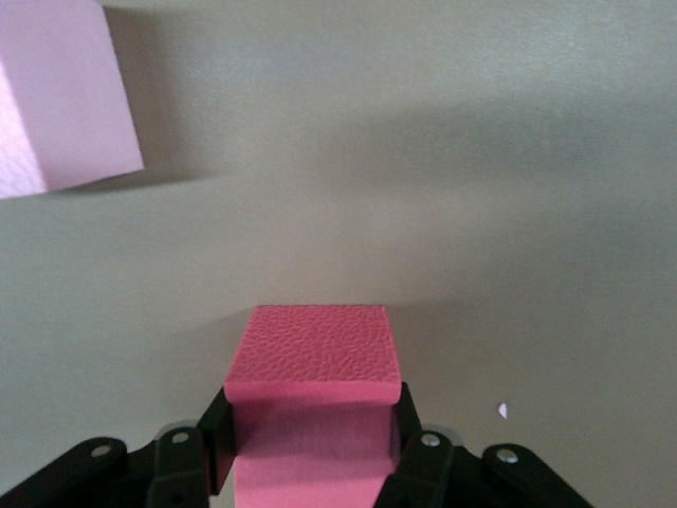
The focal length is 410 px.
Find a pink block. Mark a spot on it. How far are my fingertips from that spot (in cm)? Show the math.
Where the fingertips would meet: pixel (316, 413), depth ≈ 16.4 cm
Pink block: pixel (313, 381), depth ≈ 12.8 cm
Forward = object depth - fingertip depth = 12.8 - 16.4 = -3.6 cm
Right of the fingertips ≈ 0.2 cm
Down from the fingertips ≈ -2.4 cm
Straight-line distance = √(forward² + right² + down²) = √((-3.6)² + 0.2² + (-2.4)²) = 4.3 cm
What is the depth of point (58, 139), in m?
0.114
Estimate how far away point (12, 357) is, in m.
0.188
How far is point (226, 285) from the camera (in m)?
0.181
